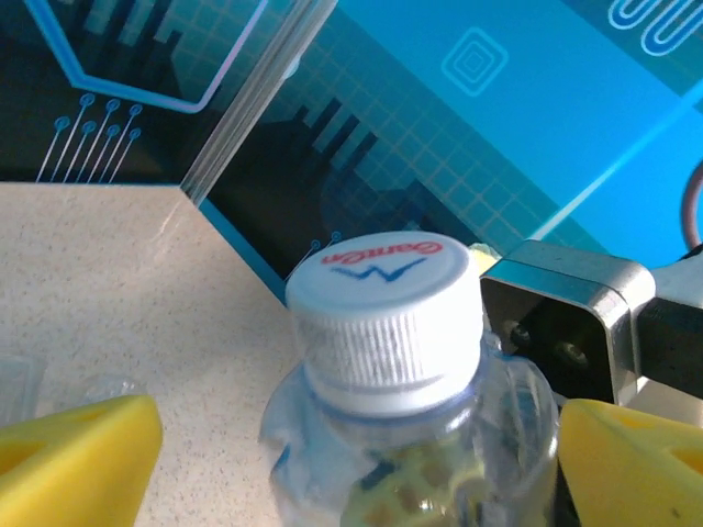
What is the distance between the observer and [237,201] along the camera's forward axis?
812mm

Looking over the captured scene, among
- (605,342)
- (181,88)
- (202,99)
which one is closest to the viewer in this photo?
(605,342)

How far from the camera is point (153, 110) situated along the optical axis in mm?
625

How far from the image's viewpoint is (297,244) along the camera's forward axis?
0.779 meters

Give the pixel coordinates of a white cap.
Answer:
[385, 298]

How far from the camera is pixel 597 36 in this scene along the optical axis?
55.2cm

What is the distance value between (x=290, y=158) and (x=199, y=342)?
1.200ft

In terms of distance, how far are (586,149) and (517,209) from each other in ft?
0.383

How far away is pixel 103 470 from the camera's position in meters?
0.076

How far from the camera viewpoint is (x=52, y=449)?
67mm

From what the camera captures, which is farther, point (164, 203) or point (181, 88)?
point (164, 203)

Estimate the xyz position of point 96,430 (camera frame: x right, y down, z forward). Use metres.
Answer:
(-0.045, 0.030, 0.074)

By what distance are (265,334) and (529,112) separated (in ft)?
1.628

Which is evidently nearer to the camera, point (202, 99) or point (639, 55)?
point (639, 55)

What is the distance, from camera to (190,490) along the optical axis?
15.64 inches

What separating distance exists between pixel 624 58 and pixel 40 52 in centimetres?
69.2

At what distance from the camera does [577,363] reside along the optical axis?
12.4 cm

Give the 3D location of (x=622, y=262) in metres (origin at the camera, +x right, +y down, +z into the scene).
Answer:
(0.075, 0.000, 0.118)
